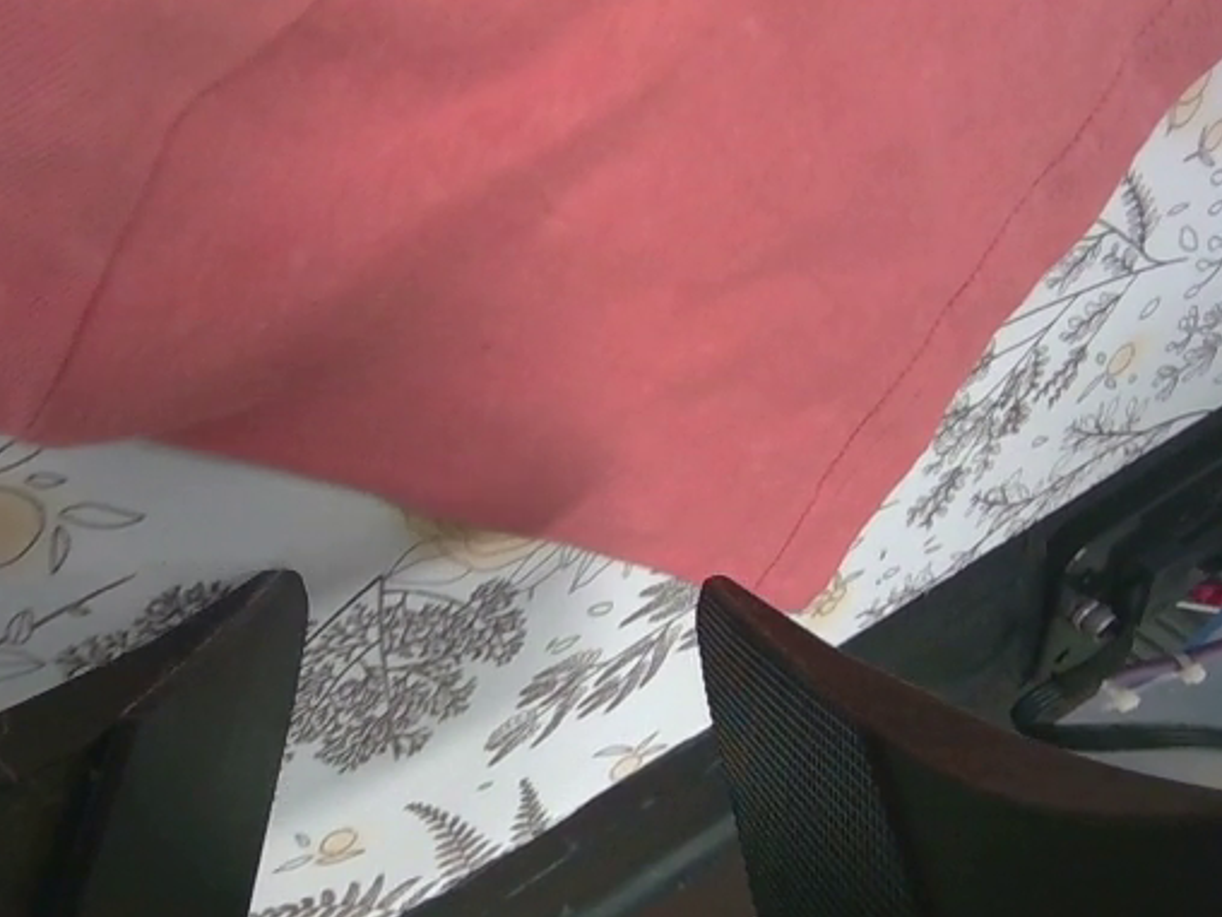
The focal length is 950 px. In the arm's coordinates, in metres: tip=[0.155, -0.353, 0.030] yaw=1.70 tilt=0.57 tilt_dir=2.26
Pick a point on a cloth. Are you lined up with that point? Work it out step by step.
Cloth: at (592, 222)
Spot straight below the gripper: (447, 541)
Gap right in the image ≈ 0.024 m
Gap up in the image ≈ 0.052 m
Image right, in the arm's axes = (cos(yaw), sin(yaw)) = (cos(1.70), sin(1.70)) = (-0.129, 0.992)
Image up, in the arm's axes = (-sin(yaw), cos(yaw)) = (-0.992, -0.129)
Move = gap right * image right + gap up * image up = 0.024 * (-0.129, 0.992) + 0.052 * (-0.992, -0.129) = (-0.055, 0.017) m
Target = tip + move = (0.155, -0.353) + (-0.055, 0.017) = (0.100, -0.336) m
Distance to move = sqrt((-0.055)^2 + 0.017^2) = 0.058 m
Lined up (within 0.02 m)? 0.058 >= 0.02, so no
